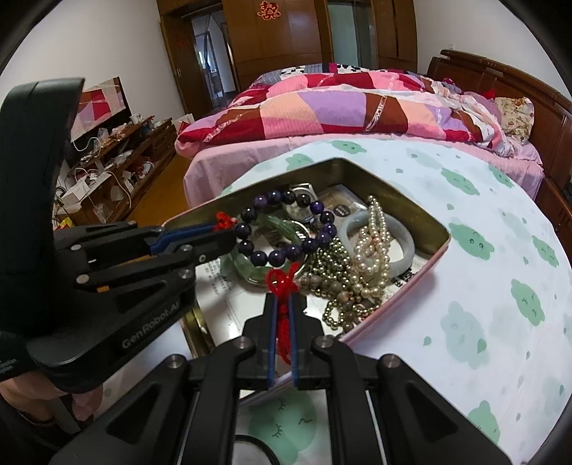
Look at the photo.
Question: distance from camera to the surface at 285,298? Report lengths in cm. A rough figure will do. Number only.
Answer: 12

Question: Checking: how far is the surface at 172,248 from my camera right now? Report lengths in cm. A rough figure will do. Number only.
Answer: 12

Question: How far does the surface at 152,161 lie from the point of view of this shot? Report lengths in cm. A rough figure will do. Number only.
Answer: 171

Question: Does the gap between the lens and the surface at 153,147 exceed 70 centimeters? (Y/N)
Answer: Y

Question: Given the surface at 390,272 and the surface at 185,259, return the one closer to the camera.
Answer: surface at 185,259

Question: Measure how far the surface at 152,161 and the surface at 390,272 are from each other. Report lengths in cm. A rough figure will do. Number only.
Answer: 218

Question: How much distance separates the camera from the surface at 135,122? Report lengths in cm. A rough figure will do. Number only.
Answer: 140

